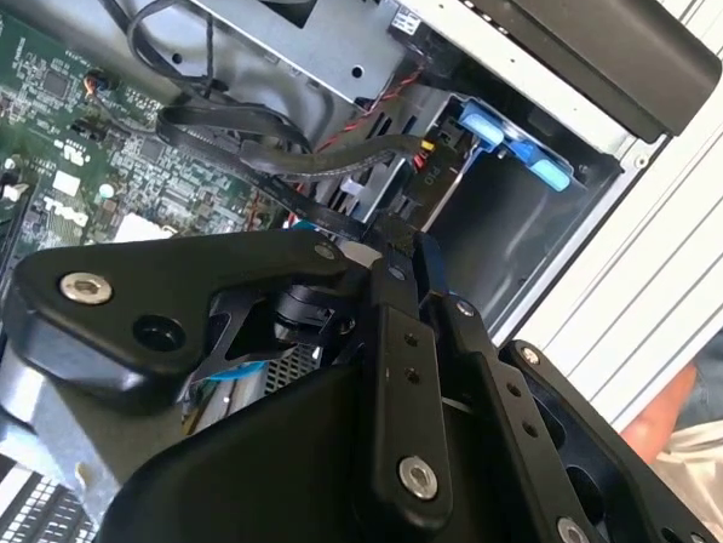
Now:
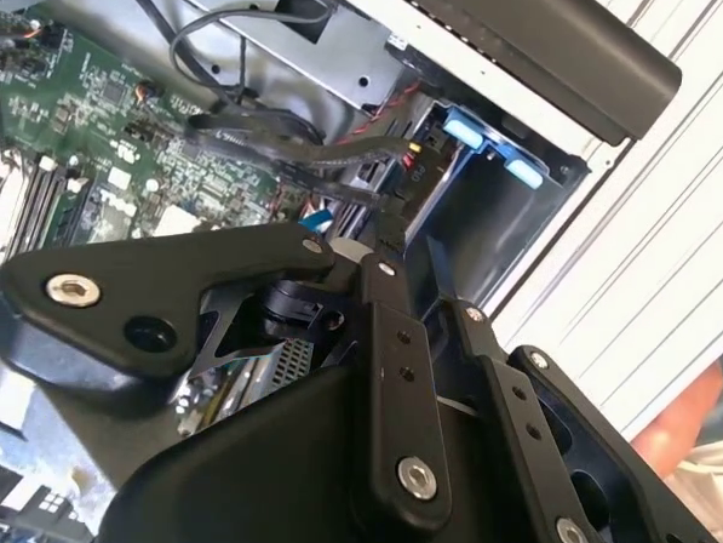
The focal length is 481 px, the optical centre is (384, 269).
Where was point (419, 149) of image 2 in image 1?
[432, 148]
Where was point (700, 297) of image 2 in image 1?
[684, 292]
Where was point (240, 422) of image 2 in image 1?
on the gripper
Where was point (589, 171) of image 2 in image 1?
[621, 171]
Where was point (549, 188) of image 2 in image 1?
[571, 189]
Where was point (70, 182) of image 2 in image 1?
[7, 189]
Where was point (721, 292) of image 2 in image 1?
[704, 287]
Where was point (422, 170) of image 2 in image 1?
[436, 172]
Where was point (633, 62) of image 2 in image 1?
[673, 50]
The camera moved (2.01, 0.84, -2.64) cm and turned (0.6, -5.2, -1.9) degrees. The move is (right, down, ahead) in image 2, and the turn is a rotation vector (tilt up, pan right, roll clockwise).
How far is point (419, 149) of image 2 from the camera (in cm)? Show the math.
In image 1: (432, 148)
Lens distortion: small
Without the rotation = (432, 148) rotated by (-0.6, 5.2, 1.9) degrees = (480, 154)
Disparity in x = 480 − 419 = 61 px
Pixels from centre = 480 − 384 = 96 px
Depth = (focal length × move right − pixels from centre × move ahead) ÷ disparity = (481 × 2.01 − 96 × (-2.64)) ÷ 61 = (966.81 − (-253.44)) ÷ 61 = 1220.25 ÷ 61 = 20.0 cm
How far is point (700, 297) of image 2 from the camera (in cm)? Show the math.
In image 1: (684, 292)
Lens distortion: small
Without the rotation = (684, 292) rotated by (-0.6, 5.2, 1.9) degrees = (748, 310)
Disparity in x = 748 − 700 = 48 px
Pixels from centre = 748 − 384 = 364 px
Depth = (focal length × move right − pixels from centre × move ahead) ÷ disparity = (481 × 2.01 − 364 × (-2.64)) ÷ 48 = (966.81 − (-960.96)) ÷ 48 = 1927.77 ÷ 48 = 40.2 cm
